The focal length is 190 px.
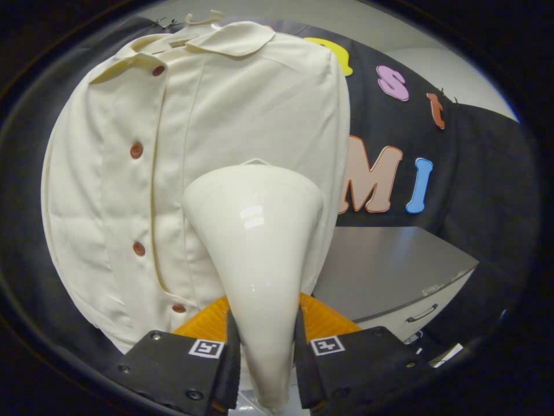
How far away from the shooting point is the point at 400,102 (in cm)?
52.5

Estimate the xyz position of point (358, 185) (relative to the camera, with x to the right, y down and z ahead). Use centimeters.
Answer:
(28.7, -9.1, 61.2)

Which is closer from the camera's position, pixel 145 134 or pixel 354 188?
pixel 145 134

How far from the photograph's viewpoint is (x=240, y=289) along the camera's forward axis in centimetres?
9.7

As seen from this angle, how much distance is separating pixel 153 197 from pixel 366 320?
282 millimetres

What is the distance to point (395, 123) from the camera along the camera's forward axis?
1.819 feet

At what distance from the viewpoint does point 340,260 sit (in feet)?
1.066

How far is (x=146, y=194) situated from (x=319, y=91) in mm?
192

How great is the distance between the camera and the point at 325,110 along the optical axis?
14.9 cm

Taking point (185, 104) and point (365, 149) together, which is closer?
point (185, 104)

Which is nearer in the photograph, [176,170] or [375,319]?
[176,170]

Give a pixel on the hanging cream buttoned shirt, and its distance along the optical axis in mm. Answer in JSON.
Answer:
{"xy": [195, 145], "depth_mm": 129}

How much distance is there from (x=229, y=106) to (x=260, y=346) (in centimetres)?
19.9

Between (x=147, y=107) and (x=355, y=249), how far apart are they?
0.435 metres

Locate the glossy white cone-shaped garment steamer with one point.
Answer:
[255, 243]

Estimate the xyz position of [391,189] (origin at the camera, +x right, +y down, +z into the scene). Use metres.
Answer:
(0.459, -0.086, 0.640)

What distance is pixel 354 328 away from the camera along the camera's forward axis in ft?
0.246

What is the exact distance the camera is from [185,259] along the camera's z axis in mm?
145

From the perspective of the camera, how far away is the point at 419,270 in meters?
0.279
